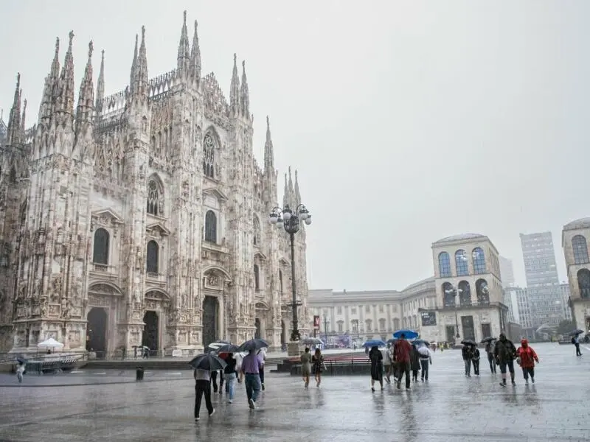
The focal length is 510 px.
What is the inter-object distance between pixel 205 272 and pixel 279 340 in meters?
11.8

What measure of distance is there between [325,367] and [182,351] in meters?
19.5

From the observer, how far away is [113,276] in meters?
34.9

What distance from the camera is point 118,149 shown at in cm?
3797

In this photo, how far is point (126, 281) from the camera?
35.0 metres

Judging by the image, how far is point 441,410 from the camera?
10.1 m

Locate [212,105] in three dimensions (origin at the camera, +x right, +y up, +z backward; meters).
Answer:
(-7.79, 10.83, -48.34)

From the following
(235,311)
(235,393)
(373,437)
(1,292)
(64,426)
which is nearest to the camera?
(373,437)

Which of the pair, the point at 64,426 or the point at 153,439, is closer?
the point at 153,439

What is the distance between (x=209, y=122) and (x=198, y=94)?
321 cm

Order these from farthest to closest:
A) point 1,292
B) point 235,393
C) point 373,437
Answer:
point 1,292 → point 235,393 → point 373,437

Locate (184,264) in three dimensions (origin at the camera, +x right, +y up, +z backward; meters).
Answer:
(-8.56, -3.35, -39.97)

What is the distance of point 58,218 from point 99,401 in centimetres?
1983

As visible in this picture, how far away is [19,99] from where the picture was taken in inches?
1528

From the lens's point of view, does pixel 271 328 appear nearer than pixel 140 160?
No

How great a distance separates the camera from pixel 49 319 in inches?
1153

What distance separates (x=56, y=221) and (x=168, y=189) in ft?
37.9

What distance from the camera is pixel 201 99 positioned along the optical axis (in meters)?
45.6

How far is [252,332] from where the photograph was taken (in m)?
45.8

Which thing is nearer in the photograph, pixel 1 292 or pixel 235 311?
pixel 1 292

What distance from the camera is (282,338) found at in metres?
53.8

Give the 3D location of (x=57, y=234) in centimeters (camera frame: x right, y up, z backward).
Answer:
(-1412, -81, -3058)

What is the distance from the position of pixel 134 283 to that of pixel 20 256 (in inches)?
284
